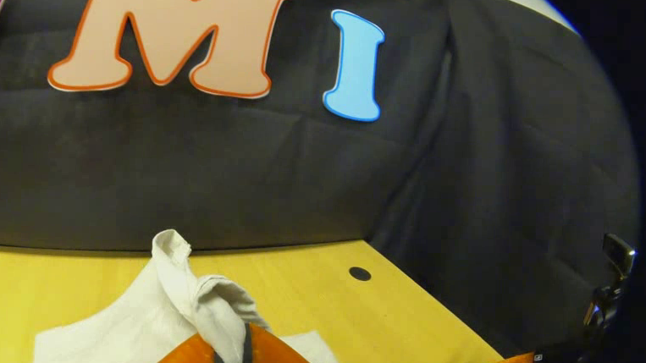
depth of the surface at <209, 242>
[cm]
47.8 centimetres
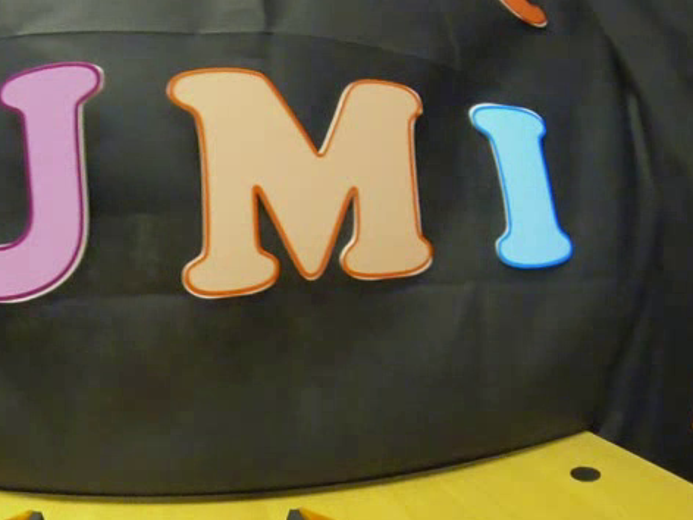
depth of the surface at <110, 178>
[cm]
47.8 centimetres
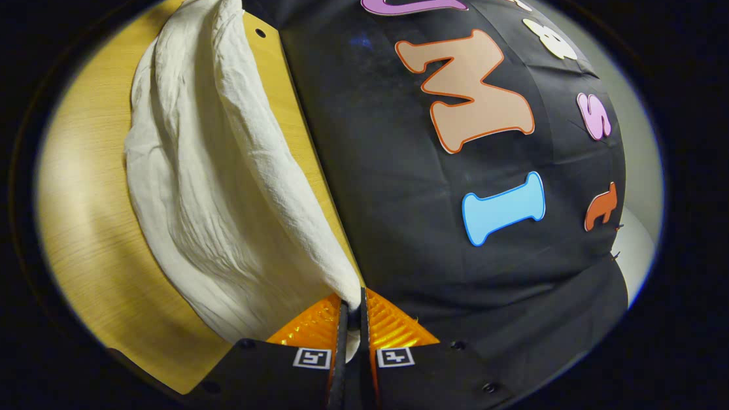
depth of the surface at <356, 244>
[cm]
63.6 centimetres
